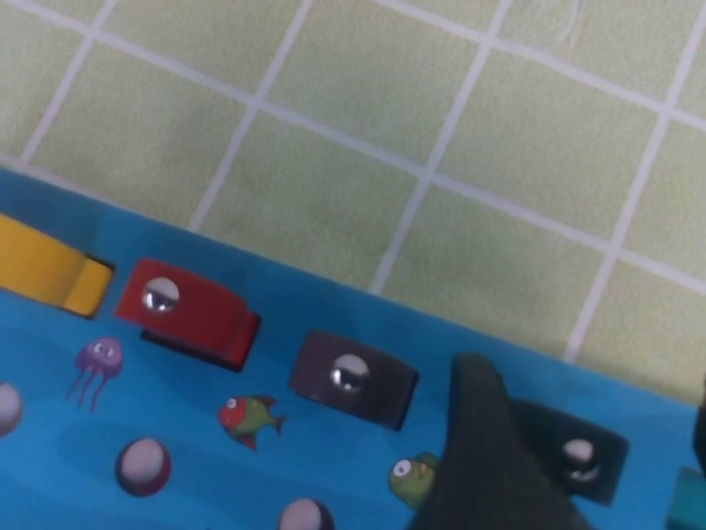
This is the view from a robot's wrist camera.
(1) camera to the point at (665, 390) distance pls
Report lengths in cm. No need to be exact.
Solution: The z-distance from the camera to the point at (665, 390) is 16 centimeters.
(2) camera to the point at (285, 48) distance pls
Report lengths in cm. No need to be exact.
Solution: The z-distance from the camera to the point at (285, 48) is 19 centimeters.
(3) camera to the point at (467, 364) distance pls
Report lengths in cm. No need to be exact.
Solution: The z-distance from the camera to the point at (467, 364) is 11 centimeters.
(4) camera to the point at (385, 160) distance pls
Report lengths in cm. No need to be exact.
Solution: The z-distance from the camera to the point at (385, 160) is 18 centimeters.
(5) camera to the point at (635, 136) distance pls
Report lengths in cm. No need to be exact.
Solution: The z-distance from the camera to the point at (635, 136) is 17 centimeters.
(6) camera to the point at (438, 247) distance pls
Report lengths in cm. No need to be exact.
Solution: The z-distance from the camera to the point at (438, 247) is 17 centimeters.
